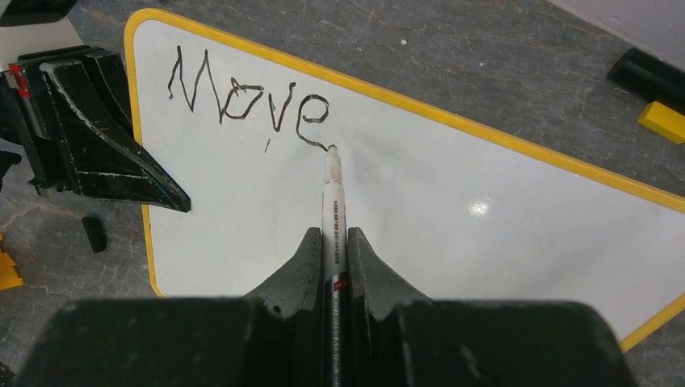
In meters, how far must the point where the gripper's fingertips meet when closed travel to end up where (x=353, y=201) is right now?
0.072

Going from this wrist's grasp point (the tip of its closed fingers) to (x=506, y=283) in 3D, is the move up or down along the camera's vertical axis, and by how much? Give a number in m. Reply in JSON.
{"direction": "down", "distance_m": 0.038}

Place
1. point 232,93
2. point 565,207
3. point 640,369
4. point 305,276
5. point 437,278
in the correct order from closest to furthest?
point 305,276
point 565,207
point 232,93
point 437,278
point 640,369

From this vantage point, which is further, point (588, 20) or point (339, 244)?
point (588, 20)

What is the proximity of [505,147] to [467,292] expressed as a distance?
0.346ft

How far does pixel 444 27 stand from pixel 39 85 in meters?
0.409

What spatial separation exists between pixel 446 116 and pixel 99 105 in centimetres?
22.7

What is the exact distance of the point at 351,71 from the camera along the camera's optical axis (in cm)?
42.4

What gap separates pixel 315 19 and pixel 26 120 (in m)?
0.326

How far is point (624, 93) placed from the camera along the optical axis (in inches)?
16.04

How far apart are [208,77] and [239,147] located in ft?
0.149

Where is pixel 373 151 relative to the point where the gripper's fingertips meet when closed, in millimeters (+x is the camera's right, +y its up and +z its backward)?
(20, 42, -49)

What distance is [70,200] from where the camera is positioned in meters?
0.397

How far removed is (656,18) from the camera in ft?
1.292

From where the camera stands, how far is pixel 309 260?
0.101 metres

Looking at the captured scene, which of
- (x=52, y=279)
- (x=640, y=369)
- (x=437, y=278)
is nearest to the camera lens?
(x=437, y=278)

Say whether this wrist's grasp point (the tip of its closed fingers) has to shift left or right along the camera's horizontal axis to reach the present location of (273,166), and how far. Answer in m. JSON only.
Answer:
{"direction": "left", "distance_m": 0.042}

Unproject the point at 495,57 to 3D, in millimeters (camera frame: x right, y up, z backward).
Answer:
(188, 168, -422)

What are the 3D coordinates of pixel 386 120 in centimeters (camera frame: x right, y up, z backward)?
(2.5, 4.0, -18.7)

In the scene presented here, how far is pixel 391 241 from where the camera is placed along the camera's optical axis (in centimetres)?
22.8

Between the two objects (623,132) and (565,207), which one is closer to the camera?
(565,207)

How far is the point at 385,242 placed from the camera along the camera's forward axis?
0.230 metres

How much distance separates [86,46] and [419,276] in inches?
11.31

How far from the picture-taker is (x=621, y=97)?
407 mm

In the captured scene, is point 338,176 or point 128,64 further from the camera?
point 128,64

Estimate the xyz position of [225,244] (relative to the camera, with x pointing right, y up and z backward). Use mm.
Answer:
(-92, -40, -278)

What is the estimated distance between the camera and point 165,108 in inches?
9.03
